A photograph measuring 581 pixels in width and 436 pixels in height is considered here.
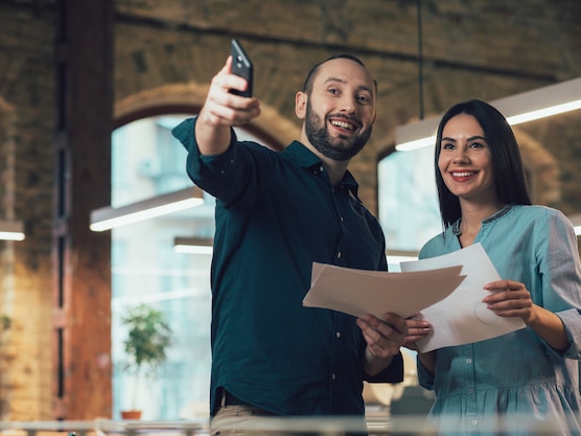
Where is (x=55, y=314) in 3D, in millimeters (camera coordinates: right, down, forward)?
(-1795, 736, 8201)

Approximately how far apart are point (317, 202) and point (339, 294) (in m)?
0.35

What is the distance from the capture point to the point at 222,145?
1.93 m

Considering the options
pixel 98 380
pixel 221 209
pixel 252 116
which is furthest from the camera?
pixel 98 380

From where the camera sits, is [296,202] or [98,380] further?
[98,380]

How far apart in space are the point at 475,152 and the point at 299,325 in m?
0.57

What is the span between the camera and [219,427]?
6.59ft

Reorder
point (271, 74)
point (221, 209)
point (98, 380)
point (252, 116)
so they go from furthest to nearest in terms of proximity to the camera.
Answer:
point (271, 74), point (98, 380), point (221, 209), point (252, 116)

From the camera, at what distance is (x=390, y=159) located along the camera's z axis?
10.4 meters

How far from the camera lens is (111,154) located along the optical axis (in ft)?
27.5

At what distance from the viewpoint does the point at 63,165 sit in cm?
839

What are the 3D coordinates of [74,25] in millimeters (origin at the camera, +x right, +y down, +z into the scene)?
(-1689, -1505, 8388)

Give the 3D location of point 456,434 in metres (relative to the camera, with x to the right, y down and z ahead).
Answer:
(0.33, 0.44, 2.15)

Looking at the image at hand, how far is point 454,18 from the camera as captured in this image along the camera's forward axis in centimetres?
1057

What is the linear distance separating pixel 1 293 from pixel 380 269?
6643mm

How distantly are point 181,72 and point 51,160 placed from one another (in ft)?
4.42

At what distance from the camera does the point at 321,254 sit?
215 cm

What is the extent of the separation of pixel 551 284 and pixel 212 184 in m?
0.72

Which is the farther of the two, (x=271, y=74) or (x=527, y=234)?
(x=271, y=74)

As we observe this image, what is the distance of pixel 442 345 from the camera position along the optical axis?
84.8 inches

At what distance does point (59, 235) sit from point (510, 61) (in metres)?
4.99

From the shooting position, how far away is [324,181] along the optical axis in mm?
2251

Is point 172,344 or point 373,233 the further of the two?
point 172,344
